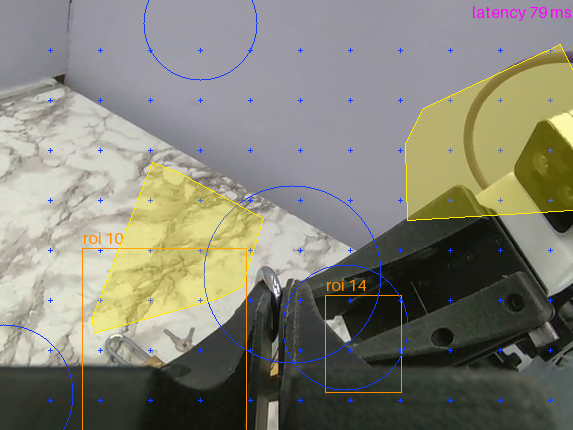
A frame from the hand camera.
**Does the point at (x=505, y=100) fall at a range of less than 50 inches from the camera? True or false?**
true

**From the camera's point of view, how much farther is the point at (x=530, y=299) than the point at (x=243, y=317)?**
The gap is 2.5 inches.

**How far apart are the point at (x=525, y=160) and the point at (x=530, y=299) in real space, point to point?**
Close to 2.6 inches.

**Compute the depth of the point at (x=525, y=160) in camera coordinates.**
It's about 7.6 inches away.

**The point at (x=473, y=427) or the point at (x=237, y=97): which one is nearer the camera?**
The point at (x=473, y=427), by the look of it.

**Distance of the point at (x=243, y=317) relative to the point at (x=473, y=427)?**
3.2 inches or so.

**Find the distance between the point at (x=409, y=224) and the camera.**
About 8.0 inches.

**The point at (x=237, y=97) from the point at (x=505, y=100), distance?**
Around 16.6 inches, point to point.

